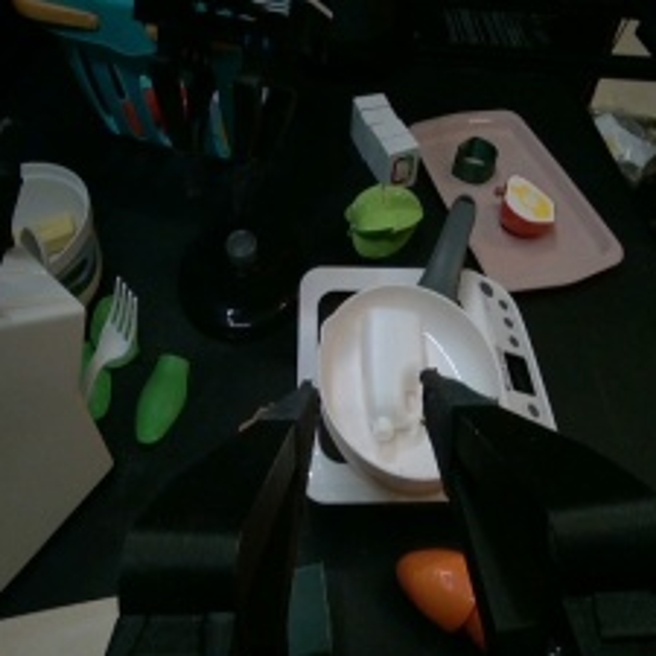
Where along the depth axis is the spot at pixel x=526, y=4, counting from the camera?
It's 0.730 meters away.

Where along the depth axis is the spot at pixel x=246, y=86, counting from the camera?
It's 0.273 meters away.

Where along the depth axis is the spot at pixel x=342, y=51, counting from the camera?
It's 0.617 meters away.

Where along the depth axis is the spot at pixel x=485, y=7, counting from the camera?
It's 0.732 meters away.

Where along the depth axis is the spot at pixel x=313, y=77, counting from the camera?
It's 0.601 meters away.

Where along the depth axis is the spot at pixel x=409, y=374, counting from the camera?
It's 0.300 meters away.

